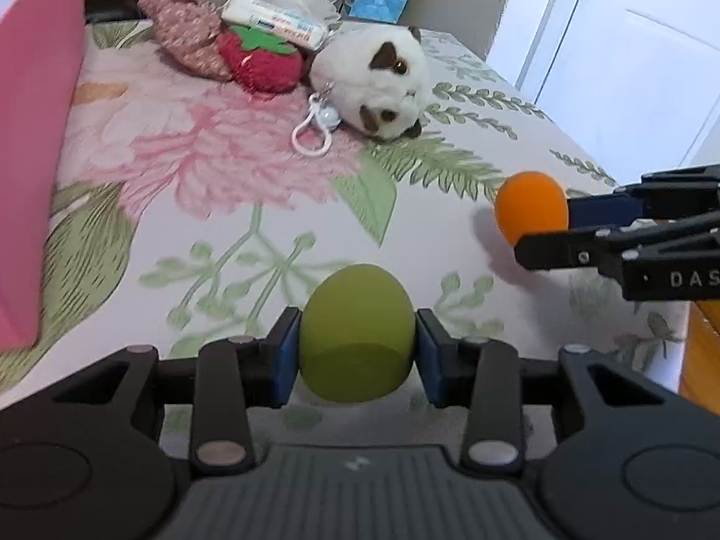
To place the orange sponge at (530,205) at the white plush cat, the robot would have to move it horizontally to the left in the image.
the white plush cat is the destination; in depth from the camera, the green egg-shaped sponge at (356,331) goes farther
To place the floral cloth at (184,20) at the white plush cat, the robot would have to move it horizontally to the right in the image.
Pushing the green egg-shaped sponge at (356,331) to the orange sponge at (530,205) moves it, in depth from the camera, farther
